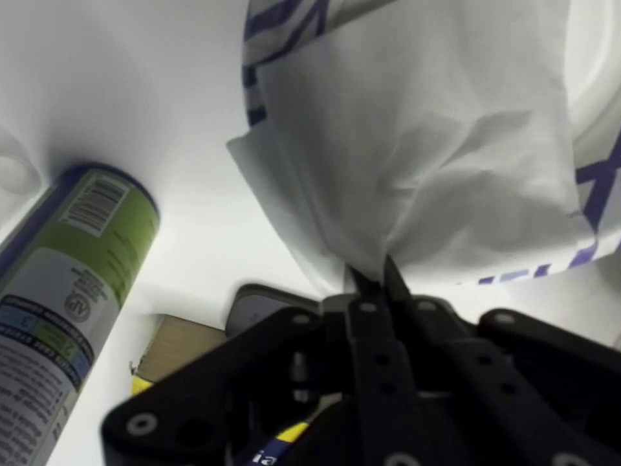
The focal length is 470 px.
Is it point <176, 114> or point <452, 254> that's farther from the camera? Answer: Point <176, 114> is further.
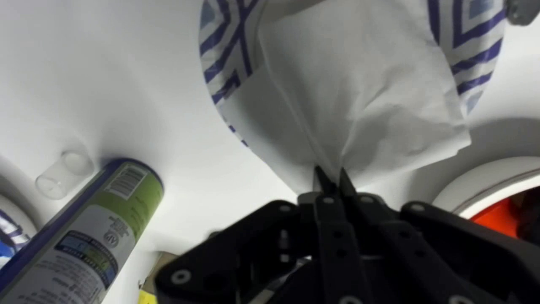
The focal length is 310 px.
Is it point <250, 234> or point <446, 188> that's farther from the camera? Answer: Point <446, 188> is further.
